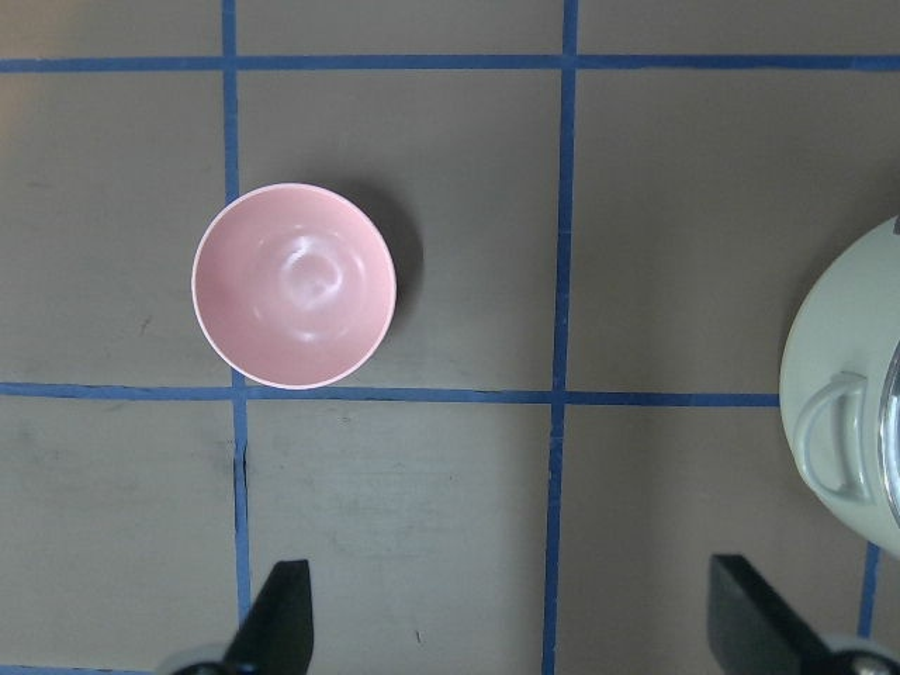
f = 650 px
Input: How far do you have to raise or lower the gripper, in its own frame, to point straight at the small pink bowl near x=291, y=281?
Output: 6.4 cm up
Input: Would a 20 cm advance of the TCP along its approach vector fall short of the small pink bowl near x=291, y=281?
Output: yes
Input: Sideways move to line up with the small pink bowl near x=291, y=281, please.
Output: 13.2 cm left
